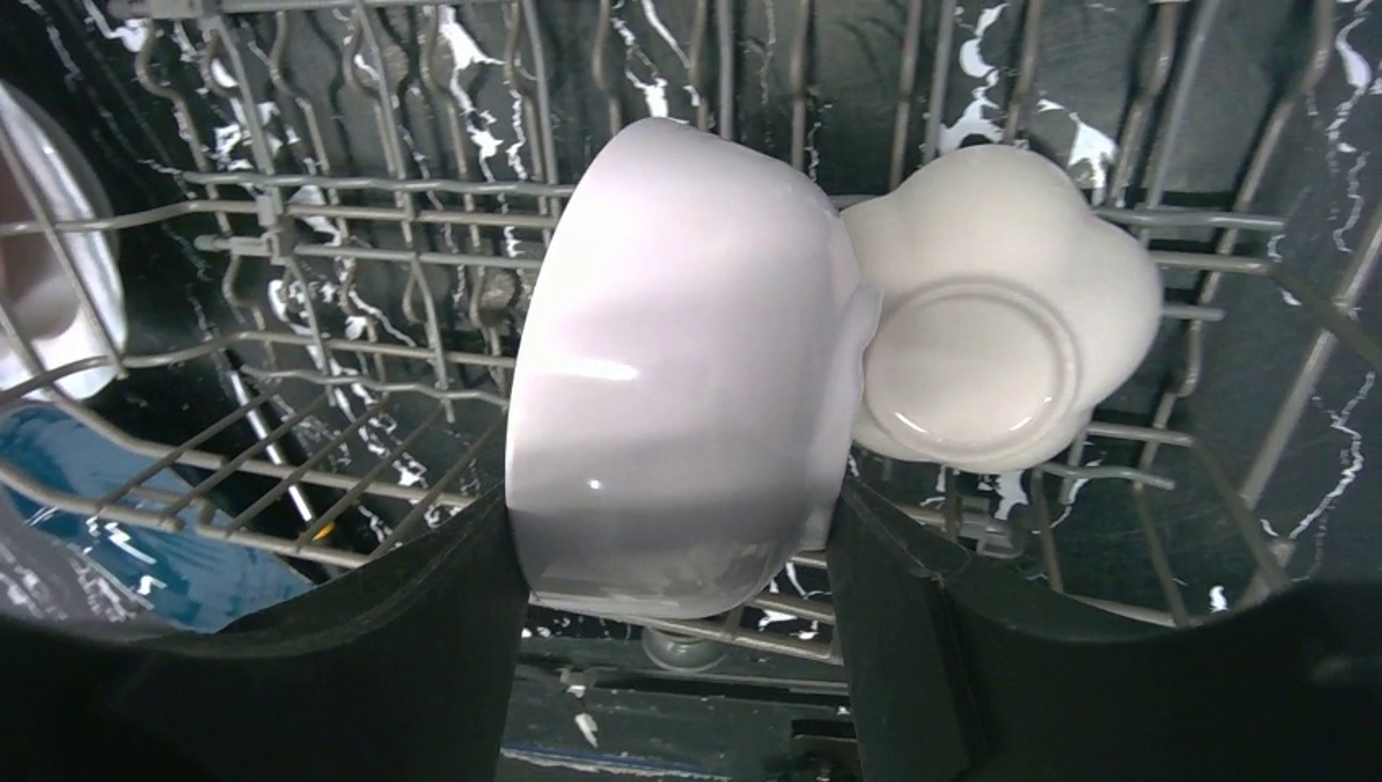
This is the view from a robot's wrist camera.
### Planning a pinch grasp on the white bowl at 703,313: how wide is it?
I'd say 5.8cm.

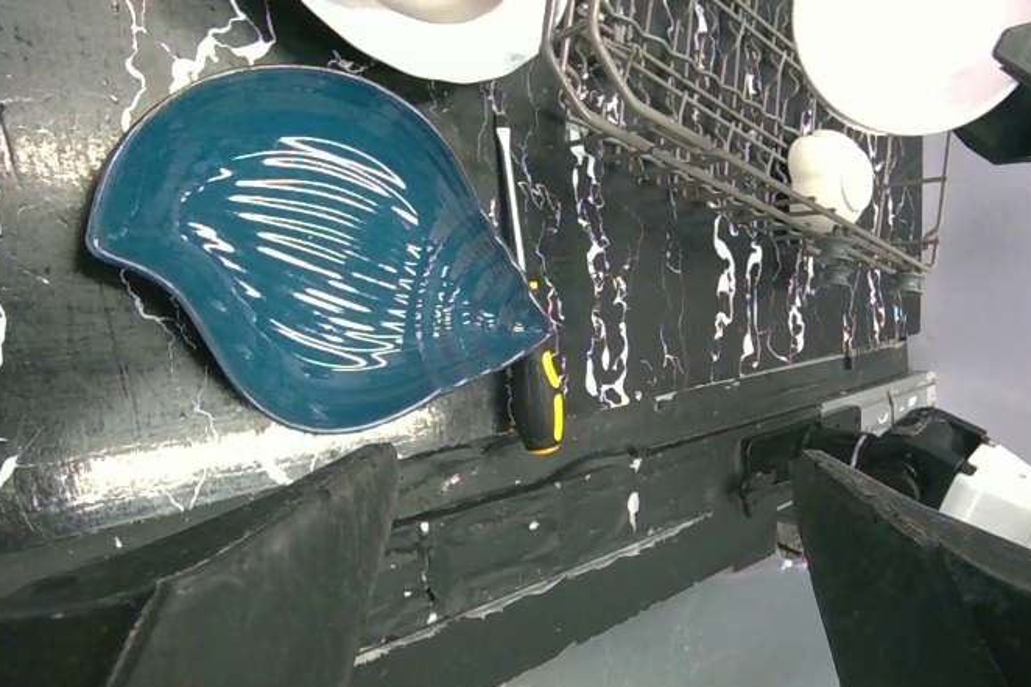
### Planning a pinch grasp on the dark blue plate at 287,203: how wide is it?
I'd say 17.4cm.

